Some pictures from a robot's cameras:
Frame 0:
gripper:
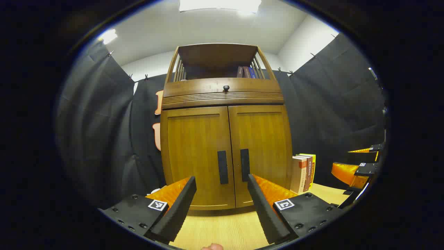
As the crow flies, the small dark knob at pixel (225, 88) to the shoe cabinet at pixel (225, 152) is 29 centimeters.
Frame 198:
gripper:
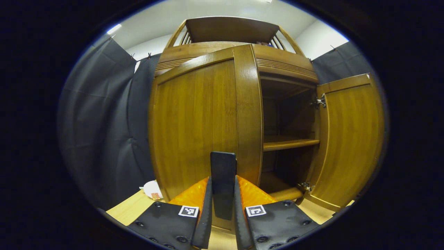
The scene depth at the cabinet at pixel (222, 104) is 16 centimeters.
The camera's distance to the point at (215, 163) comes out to 12 centimeters.
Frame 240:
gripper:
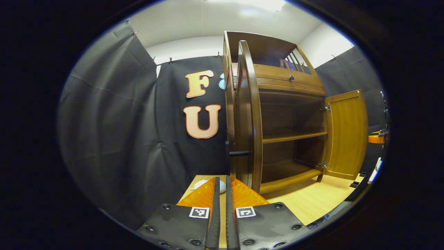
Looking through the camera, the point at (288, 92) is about 41 centimeters away.
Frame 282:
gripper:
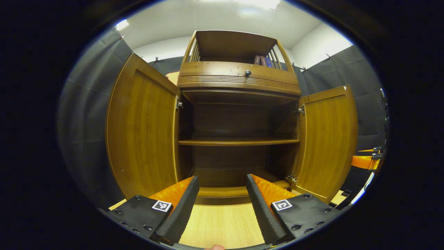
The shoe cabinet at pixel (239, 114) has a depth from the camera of 77 centimeters.
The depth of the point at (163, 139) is 30 centimeters.
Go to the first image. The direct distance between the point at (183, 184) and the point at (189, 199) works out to 2 centimeters.
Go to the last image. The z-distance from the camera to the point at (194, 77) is 39 centimeters.
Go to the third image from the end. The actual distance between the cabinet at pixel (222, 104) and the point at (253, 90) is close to 5 centimeters.
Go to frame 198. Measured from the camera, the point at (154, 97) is 23 centimeters away.
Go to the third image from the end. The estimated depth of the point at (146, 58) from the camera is 81 centimeters.
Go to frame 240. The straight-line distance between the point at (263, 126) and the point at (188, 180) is 96 centimeters.
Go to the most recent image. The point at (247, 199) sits 48 centimeters from the camera.
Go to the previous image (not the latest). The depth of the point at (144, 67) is 69 centimeters.
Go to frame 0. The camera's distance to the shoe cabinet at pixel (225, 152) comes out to 37 centimeters.
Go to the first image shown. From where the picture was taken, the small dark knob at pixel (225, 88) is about 43 centimeters away.
